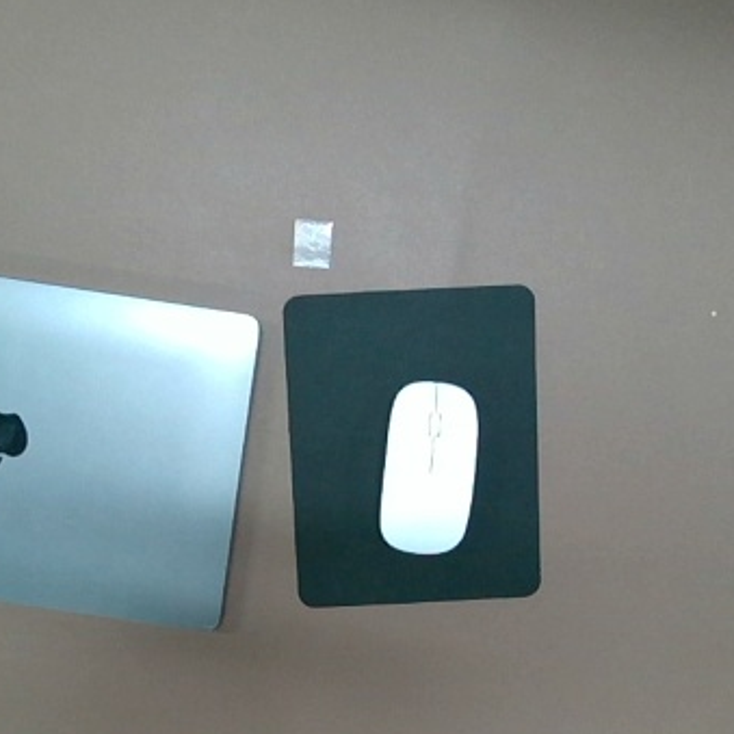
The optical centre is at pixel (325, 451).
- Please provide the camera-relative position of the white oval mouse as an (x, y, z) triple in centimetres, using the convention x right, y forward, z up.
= 7.0, 55.3, 1.0
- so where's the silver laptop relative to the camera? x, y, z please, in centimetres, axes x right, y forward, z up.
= -20.6, 54.3, 0.7
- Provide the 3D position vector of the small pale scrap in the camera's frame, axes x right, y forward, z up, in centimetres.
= -0.9, 53.9, 13.9
